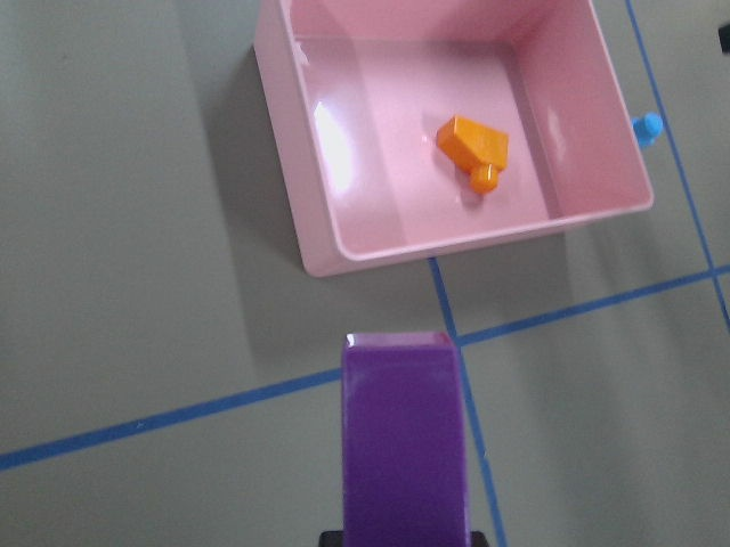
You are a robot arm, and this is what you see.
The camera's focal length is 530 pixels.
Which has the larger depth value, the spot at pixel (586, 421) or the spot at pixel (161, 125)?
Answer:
the spot at pixel (586, 421)
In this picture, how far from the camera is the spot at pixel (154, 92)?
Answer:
43.1 cm
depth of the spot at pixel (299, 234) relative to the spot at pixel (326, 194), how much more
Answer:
7.6 cm
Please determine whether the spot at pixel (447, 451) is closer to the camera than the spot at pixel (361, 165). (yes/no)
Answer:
yes
